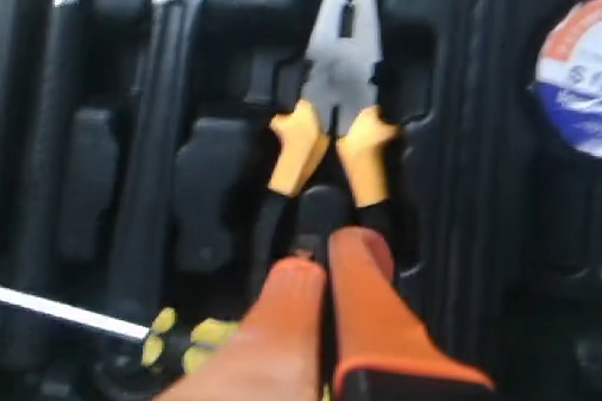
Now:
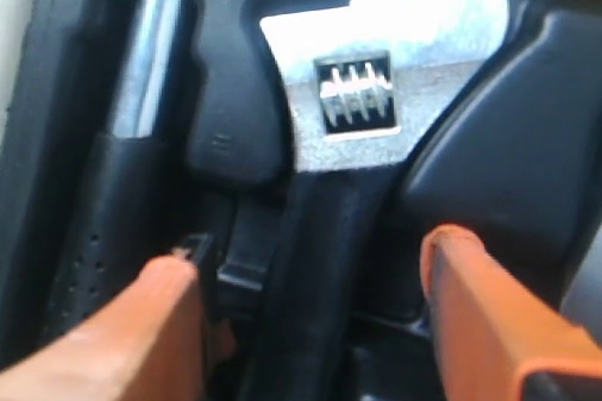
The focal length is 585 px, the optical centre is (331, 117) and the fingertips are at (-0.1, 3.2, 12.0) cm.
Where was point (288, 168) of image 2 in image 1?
[149, 4]
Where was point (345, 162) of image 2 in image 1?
out of view
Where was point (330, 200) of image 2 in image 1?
[173, 17]
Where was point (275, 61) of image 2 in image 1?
out of view
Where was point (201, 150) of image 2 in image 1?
[103, 5]
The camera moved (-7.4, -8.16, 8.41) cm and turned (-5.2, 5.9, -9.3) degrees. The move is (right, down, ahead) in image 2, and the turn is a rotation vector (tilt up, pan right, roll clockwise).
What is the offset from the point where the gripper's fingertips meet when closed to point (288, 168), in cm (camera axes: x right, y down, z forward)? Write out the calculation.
In image 1: (149, 4)
Lens distortion: small
With the camera's turn undone = (149, 4) rotated by (5.2, -5.9, 9.3) degrees = (102, -93)
Parallax in y = -93 - 168 = -261 px
Pixels from centre = -93 - 117 = -210 px
Depth = (focal length * move down - pixels from centre * move ahead) / parallax = (585 * (-8.16) - (-210) * 8.41) / (-261) = (-4773.6 - (-1766.1)) / (-261) = -3007.5 / (-261) = 11.5 cm
Right of the camera = (x - centre x) * depth / focal length = (288 - 331) * 11.5 / 585 = -0.8 cm
Down from the camera = (y - centre y) * depth / focal length = (168 - 117) * 11.5 / 585 = 1.0 cm
Offset = (right, down, depth) - fingertips = (-0.8, 1.0, 11.5) - (-0.1, 3.2, 12.0) = (-0.7, -2.2, -0.5) cm
If I closed now, would that point be between the fingertips? no
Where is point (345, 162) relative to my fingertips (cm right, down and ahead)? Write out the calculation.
In image 1: out of view, so can't triangulate
Depth ≈ 11.1 cm
Right of the camera = (x - centre x) * depth / focal length = (345 - 331) * 11.1 / 585 = 0.3 cm
Down from the camera = (y - centre y) * depth / focal length = (162 - 117) * 11.1 / 585 = 0.9 cm
Offset = (right, down, depth) - fingertips = (0.3, 0.9, 11.1) - (-0.1, 3.2, 12.0) = (0.4, -2.3, -0.9) cm
If I closed now, would that point be between the fingertips? no
